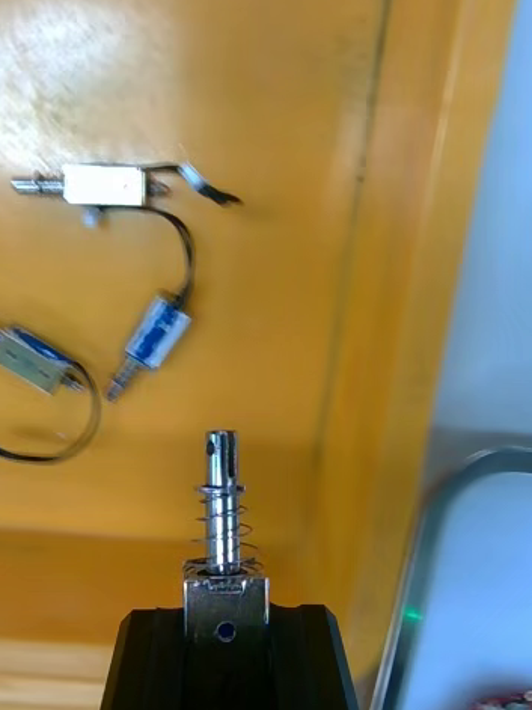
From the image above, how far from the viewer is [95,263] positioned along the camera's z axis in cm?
24.2

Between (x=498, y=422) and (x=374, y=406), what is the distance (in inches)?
3.85

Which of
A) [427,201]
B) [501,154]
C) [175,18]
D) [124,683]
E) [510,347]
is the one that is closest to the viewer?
[124,683]

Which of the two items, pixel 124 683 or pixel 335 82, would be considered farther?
pixel 335 82

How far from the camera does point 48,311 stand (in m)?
0.245

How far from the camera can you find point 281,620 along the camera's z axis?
9.7cm

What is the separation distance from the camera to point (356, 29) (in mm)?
228

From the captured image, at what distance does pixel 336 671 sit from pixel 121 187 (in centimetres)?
18.3

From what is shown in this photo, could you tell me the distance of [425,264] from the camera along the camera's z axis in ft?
0.616

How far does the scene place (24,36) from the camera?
217 mm

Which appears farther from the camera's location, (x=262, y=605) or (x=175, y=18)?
(x=175, y=18)

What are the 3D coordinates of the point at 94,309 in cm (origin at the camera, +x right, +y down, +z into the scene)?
(-7.3, -1.9, 24.7)

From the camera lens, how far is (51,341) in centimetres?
24.9

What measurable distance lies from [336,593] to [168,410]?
10.3 centimetres

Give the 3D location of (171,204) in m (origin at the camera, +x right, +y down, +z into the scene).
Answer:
(-0.039, -0.061, 0.238)

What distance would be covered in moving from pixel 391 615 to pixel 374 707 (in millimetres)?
106

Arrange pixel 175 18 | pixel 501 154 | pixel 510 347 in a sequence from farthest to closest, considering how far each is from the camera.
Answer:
1. pixel 510 347
2. pixel 501 154
3. pixel 175 18

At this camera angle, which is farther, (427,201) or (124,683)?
(427,201)

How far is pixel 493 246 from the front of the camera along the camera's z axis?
25.8cm

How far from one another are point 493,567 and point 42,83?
11.70 inches

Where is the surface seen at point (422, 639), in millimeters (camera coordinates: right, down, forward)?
(79, 144, 304)

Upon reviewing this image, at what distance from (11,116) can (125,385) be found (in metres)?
0.116

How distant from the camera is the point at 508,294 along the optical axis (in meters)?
0.265
